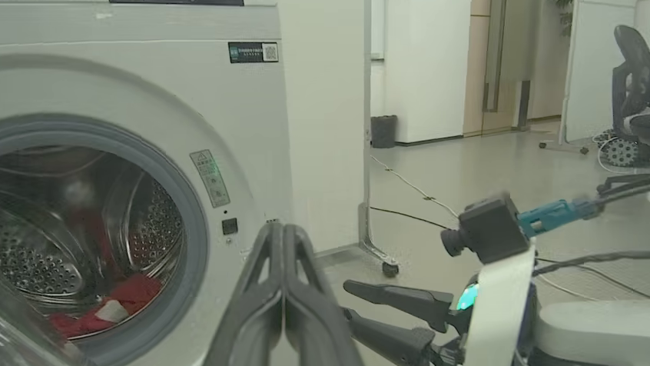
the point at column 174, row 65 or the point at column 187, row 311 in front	the point at column 174, row 65
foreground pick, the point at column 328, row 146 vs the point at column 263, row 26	the point at column 263, row 26
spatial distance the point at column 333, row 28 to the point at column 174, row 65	32.8 inches
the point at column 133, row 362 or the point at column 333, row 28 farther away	the point at column 333, row 28
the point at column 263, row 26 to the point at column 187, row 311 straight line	14.5 inches
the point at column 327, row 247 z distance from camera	51.2 inches
